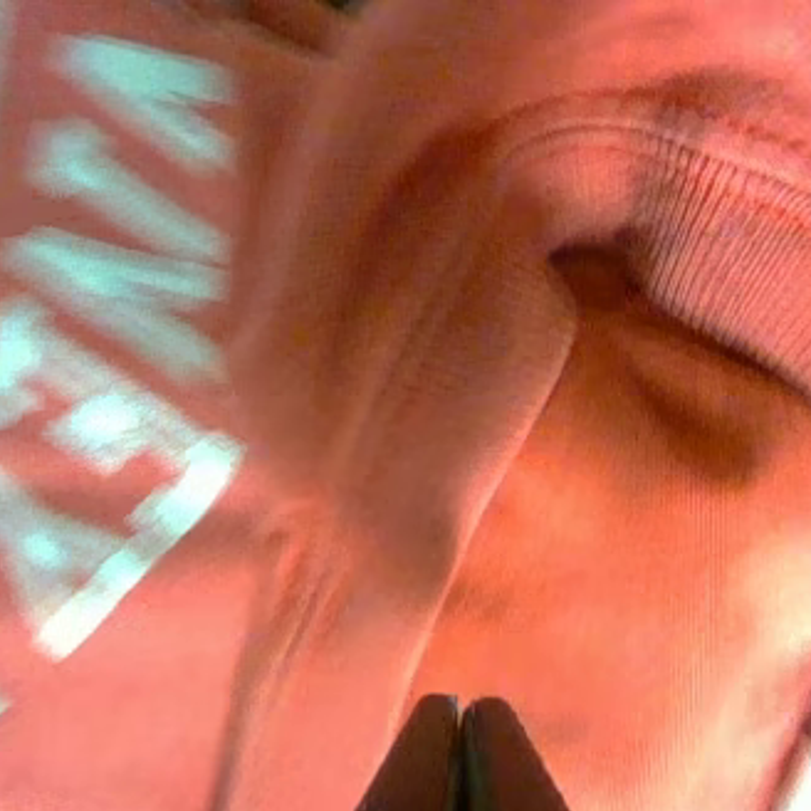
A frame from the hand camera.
Question: Work out whether, in its camera frame, the gripper shifts up or down to point straight at the red fabric located at (616, 446).
Answer: Up

Question: State whether the red fabric located at (616, 446) appears left or right of the gripper.
Answer: Right

Question: remaining fingertip advance to the red fabric located at (616, 446)? Measure in cm.
Answer: 5.5 cm

